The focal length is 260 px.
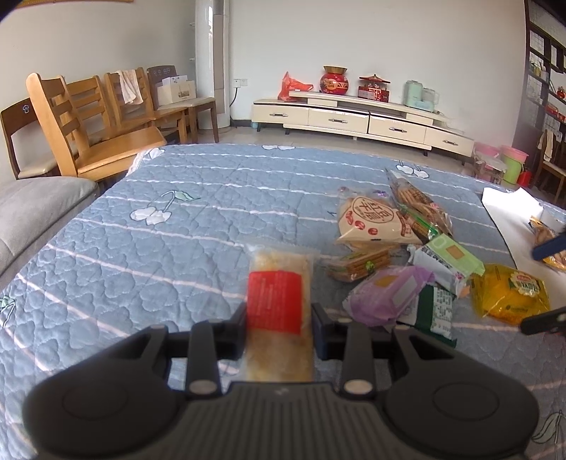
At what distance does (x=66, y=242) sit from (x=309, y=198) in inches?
13.40

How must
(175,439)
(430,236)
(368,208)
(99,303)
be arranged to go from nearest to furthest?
(175,439) → (99,303) → (430,236) → (368,208)

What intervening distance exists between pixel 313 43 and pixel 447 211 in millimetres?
2738

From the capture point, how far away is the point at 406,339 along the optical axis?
8.3cm

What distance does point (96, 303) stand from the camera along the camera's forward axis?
19.8 cm

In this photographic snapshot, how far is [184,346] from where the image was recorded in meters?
0.090

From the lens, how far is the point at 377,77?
85.45 inches

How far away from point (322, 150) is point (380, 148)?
2202mm

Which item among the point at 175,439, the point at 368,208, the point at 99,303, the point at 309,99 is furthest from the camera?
the point at 309,99

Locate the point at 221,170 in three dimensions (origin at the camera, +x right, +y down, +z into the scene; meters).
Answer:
(-0.102, -0.134, 0.428)

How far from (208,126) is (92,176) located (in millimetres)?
2170

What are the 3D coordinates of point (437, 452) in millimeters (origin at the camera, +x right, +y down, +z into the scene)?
(32, 41, 35)

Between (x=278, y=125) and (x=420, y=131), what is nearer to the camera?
(x=420, y=131)

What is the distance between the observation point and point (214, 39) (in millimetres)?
2079

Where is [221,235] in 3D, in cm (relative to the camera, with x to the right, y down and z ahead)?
(-6.4, -1.5, 28.0)

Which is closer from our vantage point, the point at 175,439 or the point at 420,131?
the point at 175,439

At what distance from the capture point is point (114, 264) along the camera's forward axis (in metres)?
0.240

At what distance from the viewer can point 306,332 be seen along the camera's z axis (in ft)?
0.404

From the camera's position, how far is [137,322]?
18.8cm

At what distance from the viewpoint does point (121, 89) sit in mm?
1499

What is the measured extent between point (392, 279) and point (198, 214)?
0.789ft

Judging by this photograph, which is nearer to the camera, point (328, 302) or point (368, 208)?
point (328, 302)

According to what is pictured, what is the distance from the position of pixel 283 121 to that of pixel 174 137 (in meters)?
1.112
